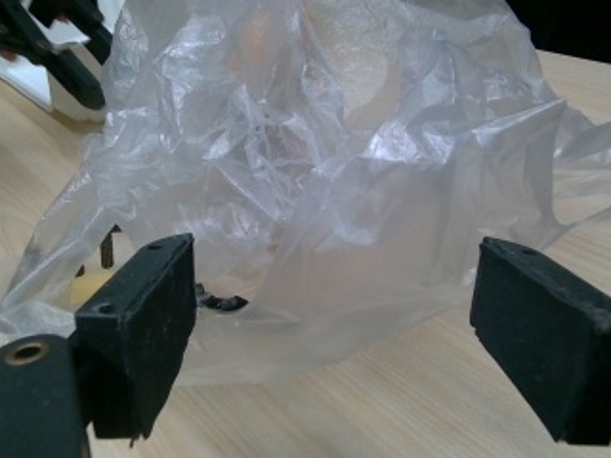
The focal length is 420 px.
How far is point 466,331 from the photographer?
0.219 meters

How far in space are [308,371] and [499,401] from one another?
89 mm

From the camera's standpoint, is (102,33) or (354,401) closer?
(354,401)

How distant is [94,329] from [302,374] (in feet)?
0.500

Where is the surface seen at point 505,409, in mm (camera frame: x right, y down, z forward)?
(90, 82, 189)

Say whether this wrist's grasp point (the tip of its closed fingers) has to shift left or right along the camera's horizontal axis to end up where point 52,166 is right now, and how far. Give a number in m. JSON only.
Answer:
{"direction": "left", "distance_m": 0.222}

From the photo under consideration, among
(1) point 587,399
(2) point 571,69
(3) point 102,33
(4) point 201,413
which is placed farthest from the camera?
(2) point 571,69

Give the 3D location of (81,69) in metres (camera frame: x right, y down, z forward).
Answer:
(-0.148, -0.106, 0.269)

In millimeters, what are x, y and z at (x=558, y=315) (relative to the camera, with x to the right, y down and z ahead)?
(44, 15, 73)

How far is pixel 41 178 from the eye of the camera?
1.103 ft

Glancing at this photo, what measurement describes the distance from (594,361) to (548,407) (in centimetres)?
1.5

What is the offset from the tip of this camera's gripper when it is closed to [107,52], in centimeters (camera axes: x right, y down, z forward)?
(-14.9, -13.5, 18.2)

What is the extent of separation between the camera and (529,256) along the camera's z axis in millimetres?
89

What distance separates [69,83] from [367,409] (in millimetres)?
272

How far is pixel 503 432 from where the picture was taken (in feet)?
0.597

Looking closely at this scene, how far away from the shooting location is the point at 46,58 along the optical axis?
0.261 m

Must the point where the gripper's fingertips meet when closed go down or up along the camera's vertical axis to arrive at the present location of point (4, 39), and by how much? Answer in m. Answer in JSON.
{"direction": "up", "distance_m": 0.124}

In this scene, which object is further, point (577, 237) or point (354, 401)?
point (577, 237)

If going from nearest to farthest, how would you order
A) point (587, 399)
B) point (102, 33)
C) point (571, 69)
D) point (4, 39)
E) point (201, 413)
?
point (587, 399), point (201, 413), point (4, 39), point (102, 33), point (571, 69)

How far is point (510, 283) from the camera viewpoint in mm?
86

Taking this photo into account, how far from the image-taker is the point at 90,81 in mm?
271

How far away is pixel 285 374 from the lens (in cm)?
20.0

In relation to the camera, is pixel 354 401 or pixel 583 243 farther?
pixel 583 243

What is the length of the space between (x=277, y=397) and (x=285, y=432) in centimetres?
1.6

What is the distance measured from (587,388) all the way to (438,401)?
0.136 m

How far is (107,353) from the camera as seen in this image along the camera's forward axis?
6.6 cm

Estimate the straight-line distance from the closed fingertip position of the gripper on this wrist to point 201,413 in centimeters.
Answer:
12.5
